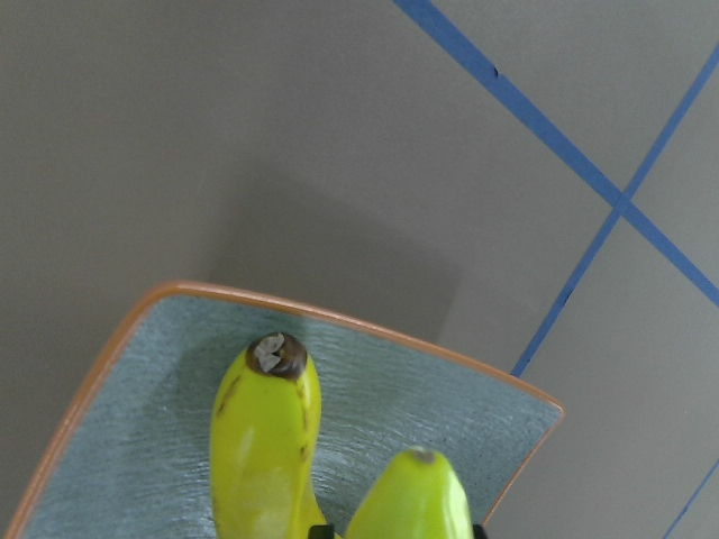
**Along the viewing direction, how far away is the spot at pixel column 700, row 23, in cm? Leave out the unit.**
29.2

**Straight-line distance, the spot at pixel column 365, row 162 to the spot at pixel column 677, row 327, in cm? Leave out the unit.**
32.3

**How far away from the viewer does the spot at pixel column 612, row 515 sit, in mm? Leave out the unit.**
490

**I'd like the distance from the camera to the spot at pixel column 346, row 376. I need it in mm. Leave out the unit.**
207

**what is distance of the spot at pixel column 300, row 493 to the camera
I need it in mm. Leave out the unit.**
168

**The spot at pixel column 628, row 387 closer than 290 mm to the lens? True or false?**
false

